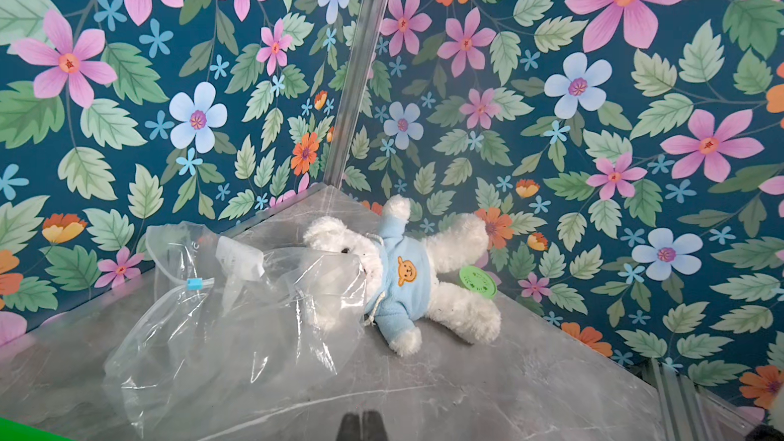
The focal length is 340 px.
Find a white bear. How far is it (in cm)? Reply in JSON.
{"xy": [401, 262], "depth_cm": 48.6}
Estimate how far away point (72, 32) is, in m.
0.295
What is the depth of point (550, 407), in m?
0.492
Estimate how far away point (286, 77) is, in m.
0.538
